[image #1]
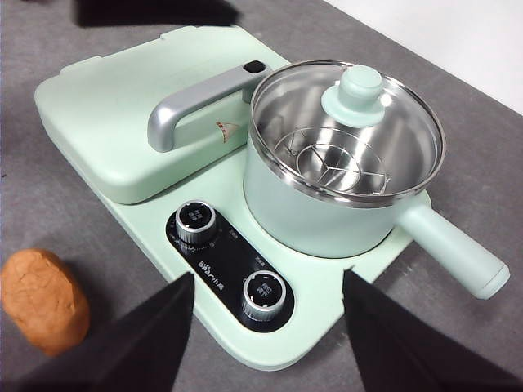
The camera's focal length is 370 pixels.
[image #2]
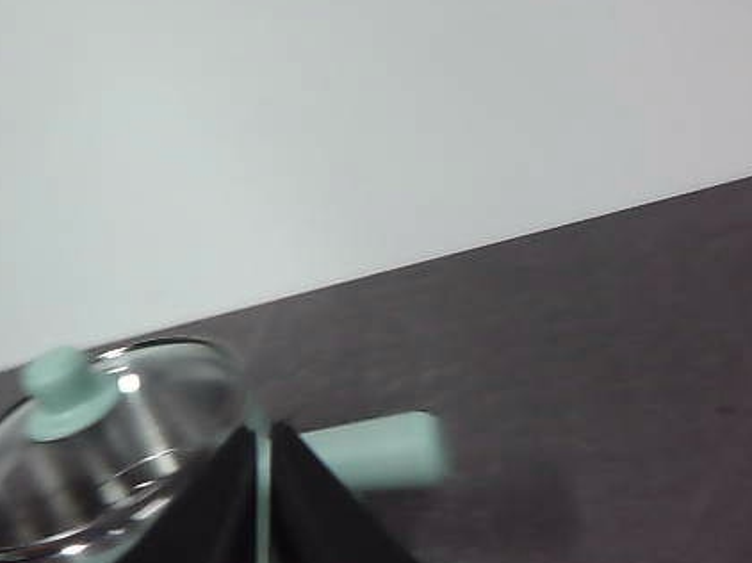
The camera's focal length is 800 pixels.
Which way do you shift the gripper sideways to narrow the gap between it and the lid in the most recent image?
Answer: left
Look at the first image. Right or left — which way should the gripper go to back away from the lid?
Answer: left
